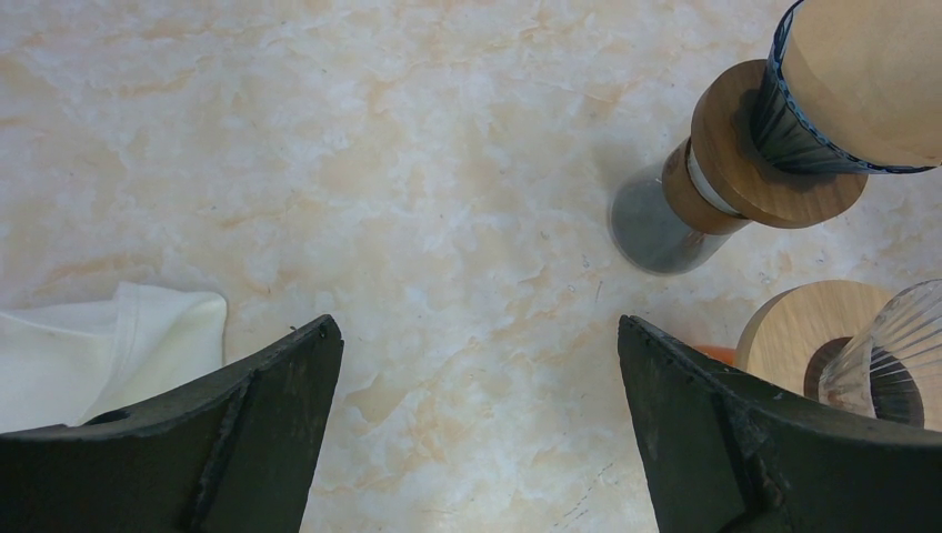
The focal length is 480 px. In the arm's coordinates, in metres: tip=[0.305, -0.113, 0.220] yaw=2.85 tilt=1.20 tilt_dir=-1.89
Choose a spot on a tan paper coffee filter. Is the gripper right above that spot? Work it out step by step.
Tan paper coffee filter: pixel (861, 66)
Going straight down, the gripper lands at: (452, 386)
Gap right in the picture ≈ 0.138 m
Gap up in the picture ≈ 0.097 m
Picture right, in the arm's axes = (cos(yaw), sin(yaw)) = (cos(2.85), sin(2.85)) = (-0.958, 0.287)
Picture up, in the arm's axes = (-sin(yaw), cos(yaw)) = (-0.287, -0.958)
Move = gap right * picture right + gap up * picture up = 0.138 * (-0.958, 0.287) + 0.097 * (-0.287, -0.958) = (-0.160, -0.053) m
New position = tip + move = (0.305, -0.113) + (-0.160, -0.053) = (0.145, -0.166) m
Length of the move = sqrt((-0.160)^2 + (-0.053)^2) = 0.169 m
Lined up (within 0.02 m)? 0.169 >= 0.02, so no
